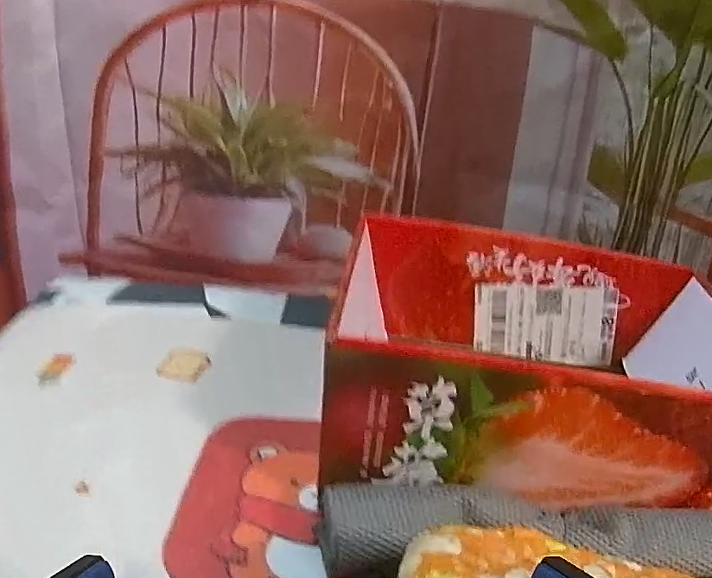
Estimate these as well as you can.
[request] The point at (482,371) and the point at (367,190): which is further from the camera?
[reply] The point at (367,190)
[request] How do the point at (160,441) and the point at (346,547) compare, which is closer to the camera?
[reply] The point at (346,547)
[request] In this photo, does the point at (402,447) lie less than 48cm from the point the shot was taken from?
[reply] Yes
